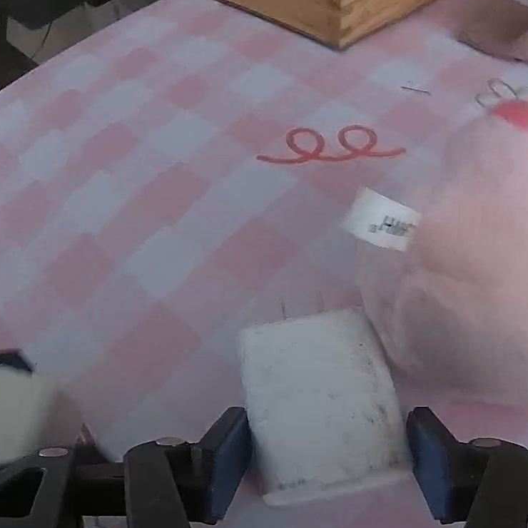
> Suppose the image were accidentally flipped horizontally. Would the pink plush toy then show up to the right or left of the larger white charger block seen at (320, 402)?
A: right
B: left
B
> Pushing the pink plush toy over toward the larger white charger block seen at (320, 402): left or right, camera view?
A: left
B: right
A
